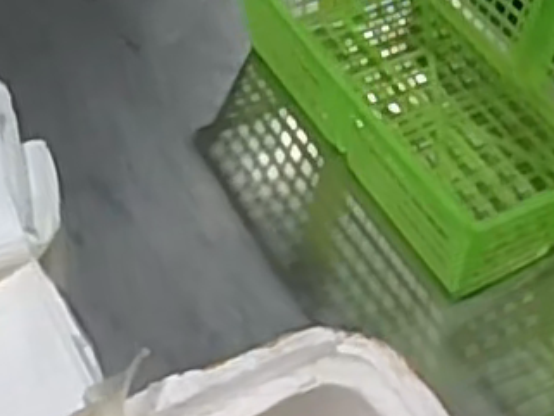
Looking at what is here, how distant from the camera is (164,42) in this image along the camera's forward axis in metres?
0.909

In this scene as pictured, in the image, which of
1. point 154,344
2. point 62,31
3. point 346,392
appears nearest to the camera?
point 346,392

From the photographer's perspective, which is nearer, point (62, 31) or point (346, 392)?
point (346, 392)

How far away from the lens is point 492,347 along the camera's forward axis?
736 millimetres

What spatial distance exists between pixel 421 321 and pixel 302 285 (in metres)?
0.086

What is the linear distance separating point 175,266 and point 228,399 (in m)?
0.341

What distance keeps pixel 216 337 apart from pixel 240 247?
0.243 ft

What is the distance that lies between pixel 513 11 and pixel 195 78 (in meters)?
0.269

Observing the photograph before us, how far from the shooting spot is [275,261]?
771 mm

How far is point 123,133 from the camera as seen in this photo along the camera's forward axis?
0.845 metres

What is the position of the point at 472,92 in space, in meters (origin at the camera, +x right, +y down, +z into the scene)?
(0.162, -0.096, 0.880)

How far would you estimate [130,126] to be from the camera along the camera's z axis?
0.850m

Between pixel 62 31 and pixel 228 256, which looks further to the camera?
pixel 62 31

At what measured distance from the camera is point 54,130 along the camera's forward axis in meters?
0.845

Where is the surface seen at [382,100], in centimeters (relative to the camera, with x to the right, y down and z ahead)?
(8.6, -8.7, 86.9)

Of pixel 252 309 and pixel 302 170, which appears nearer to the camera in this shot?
pixel 252 309

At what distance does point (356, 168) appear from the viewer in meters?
0.824

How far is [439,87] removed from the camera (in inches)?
34.84

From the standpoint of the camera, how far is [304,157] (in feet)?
2.725

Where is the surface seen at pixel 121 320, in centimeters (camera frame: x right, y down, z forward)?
(-10.6, 7.6, 74.4)

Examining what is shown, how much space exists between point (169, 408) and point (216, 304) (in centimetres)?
31.7

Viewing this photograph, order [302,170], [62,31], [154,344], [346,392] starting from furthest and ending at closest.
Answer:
[62,31] → [302,170] → [154,344] → [346,392]

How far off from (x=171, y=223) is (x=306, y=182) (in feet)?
0.352
